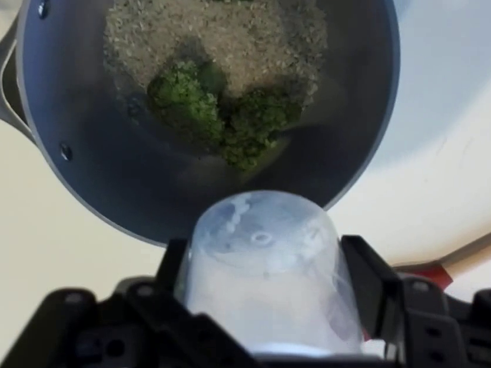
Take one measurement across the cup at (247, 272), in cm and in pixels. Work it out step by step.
True size ≈ 5.6 cm
Opposite edges: (179, 272), (348, 272)
Size in the image = 348 - 179 = 169 px
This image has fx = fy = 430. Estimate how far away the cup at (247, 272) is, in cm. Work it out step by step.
Distance = focal length · true size / size in the image = 430 · 5.6 / 169 = 14.2 cm
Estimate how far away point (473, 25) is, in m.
0.30
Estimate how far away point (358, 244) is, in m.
0.16
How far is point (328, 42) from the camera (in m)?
0.30
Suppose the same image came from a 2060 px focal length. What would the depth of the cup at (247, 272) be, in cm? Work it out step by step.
Distance = focal length · true size / size in the image = 2060 · 5.6 / 169 = 68.3 cm
